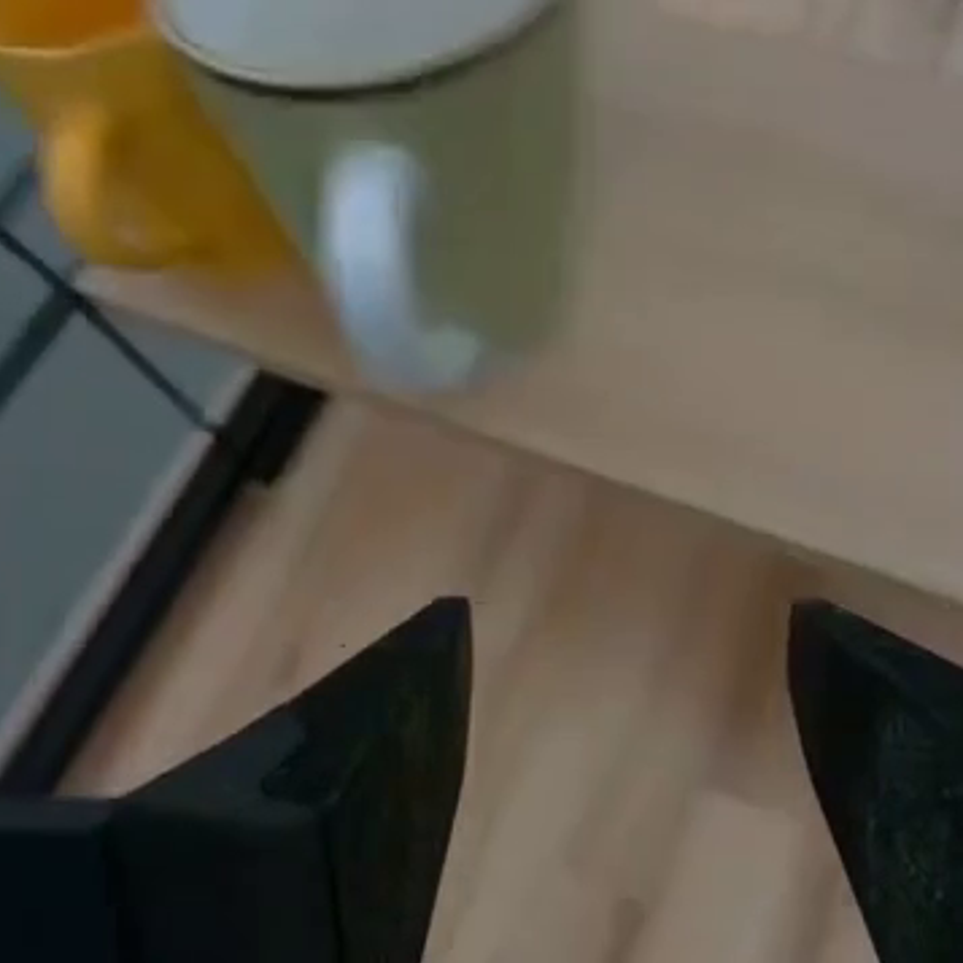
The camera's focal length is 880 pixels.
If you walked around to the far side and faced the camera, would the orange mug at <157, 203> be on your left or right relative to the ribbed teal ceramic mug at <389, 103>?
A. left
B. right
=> B
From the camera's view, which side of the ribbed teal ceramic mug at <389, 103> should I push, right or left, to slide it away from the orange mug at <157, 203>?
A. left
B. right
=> A
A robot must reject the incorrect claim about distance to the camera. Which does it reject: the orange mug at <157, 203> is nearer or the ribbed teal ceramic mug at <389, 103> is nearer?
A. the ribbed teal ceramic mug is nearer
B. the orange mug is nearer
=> B
